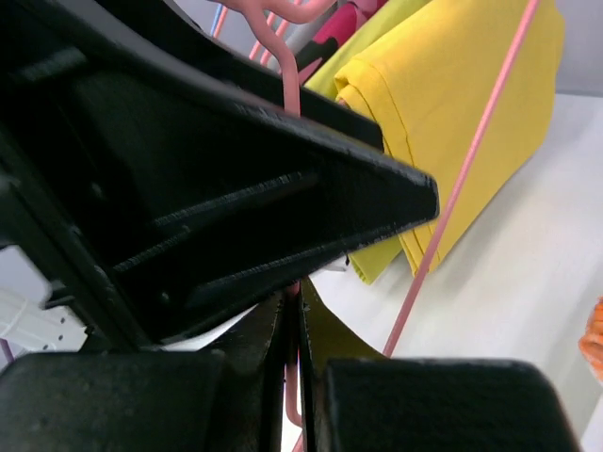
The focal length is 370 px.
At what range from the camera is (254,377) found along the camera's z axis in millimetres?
43

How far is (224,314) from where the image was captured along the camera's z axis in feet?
0.29

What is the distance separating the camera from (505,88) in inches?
14.76

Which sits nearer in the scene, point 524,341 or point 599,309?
point 599,309

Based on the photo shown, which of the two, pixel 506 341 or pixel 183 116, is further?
pixel 506 341

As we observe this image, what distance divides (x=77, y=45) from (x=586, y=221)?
0.56 meters

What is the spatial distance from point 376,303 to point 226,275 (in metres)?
0.45

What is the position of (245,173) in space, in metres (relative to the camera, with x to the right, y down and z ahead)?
(-0.012, -0.012, 0.079)

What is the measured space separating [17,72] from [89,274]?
39mm

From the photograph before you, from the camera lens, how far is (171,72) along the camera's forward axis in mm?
65

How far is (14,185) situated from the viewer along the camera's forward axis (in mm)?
65

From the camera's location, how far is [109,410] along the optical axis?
0.101ft

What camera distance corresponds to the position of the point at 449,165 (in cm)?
36.6

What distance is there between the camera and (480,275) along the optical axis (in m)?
0.47

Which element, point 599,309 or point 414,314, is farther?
point 414,314

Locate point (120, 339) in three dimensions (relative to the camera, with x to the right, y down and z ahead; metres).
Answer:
(-0.041, 0.025, 0.083)

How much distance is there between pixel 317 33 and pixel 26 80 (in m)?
0.40
